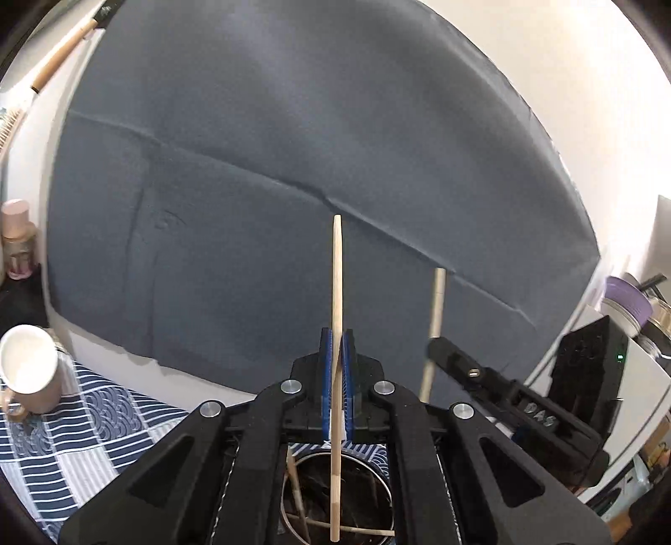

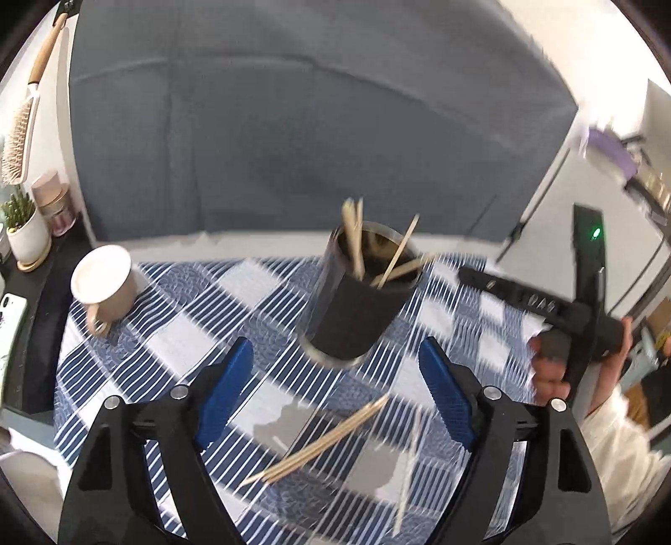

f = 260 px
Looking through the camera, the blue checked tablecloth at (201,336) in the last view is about 11.8 inches away.
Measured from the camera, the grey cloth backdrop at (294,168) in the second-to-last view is 9.4 inches away.
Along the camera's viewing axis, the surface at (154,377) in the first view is 12.3 inches out.
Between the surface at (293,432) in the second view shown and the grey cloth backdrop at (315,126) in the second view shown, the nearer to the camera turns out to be the surface at (293,432) in the second view shown.
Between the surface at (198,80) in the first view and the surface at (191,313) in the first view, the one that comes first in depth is the surface at (198,80) in the first view.
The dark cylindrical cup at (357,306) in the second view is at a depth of 9.8 inches.
